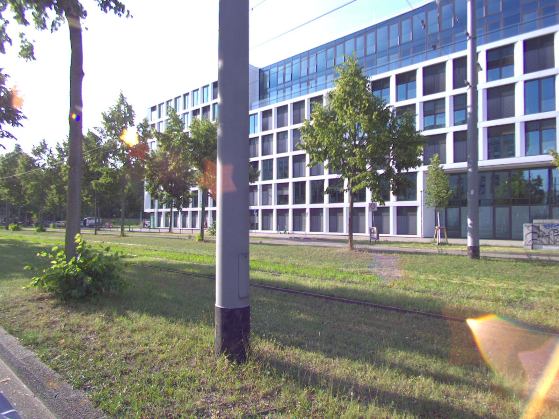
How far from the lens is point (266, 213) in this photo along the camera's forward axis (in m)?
48.6

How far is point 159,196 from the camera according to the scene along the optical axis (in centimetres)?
4223

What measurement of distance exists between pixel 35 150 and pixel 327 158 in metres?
38.7

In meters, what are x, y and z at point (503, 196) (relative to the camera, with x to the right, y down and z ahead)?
(20.56, -1.20, 33.56)

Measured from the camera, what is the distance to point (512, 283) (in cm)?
767

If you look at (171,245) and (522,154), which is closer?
(171,245)

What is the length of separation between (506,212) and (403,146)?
2533 cm

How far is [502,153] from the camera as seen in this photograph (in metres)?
31.8

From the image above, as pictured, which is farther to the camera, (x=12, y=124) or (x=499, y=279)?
(x=12, y=124)

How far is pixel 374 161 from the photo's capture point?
13.0 m

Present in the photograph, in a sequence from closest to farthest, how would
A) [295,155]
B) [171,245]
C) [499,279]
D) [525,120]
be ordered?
1. [499,279]
2. [171,245]
3. [525,120]
4. [295,155]

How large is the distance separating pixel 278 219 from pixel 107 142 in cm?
2504

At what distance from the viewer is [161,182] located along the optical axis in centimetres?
3935

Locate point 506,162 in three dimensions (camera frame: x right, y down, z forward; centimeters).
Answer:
(1950, -398, 3143)

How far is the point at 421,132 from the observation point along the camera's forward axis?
13.1 meters

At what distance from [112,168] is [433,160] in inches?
951

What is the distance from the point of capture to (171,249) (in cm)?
1683

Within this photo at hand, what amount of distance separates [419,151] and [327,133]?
335 centimetres

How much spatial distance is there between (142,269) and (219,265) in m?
2.30

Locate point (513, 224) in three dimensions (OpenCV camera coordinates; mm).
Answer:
(21060, 1308, 32965)

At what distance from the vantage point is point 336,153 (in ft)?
44.6

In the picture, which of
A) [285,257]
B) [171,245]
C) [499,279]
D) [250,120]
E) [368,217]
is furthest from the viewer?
[368,217]

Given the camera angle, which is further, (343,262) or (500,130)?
(500,130)
